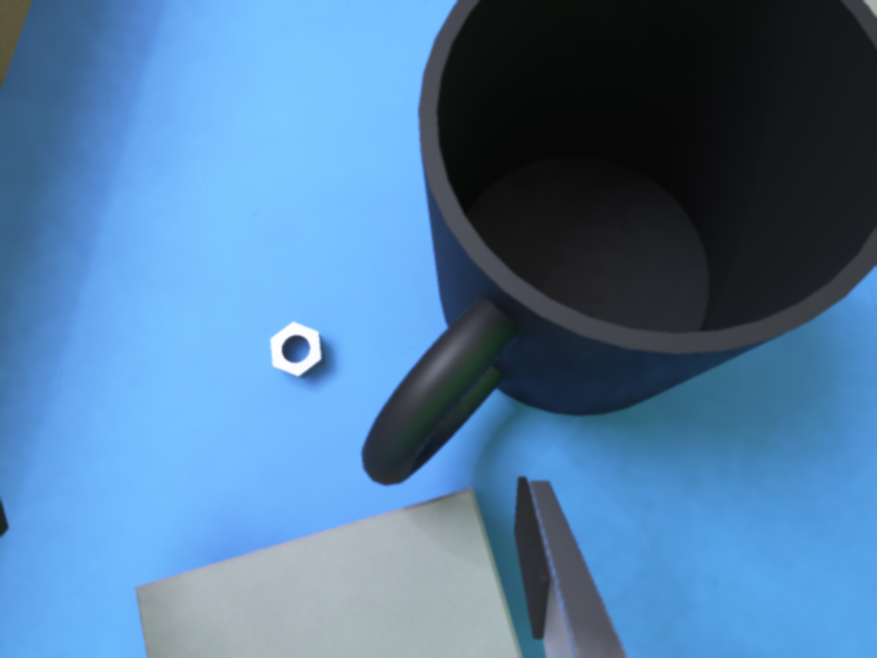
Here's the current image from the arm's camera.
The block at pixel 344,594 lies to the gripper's right.
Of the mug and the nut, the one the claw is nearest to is the nut.
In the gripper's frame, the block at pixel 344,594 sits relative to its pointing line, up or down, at 24 mm down.
